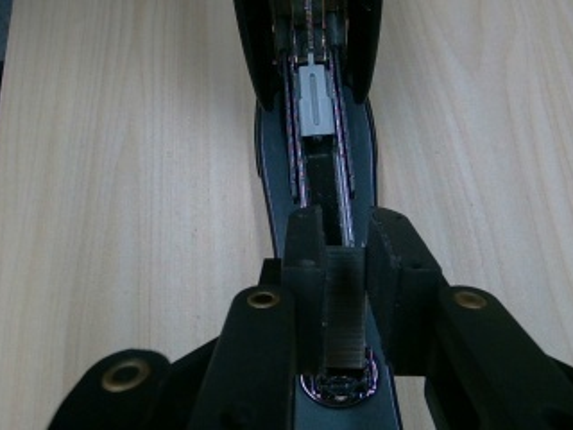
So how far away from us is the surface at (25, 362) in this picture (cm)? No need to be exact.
17
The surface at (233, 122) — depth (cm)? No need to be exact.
19
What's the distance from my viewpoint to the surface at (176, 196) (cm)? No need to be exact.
18
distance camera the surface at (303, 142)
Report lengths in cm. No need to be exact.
14
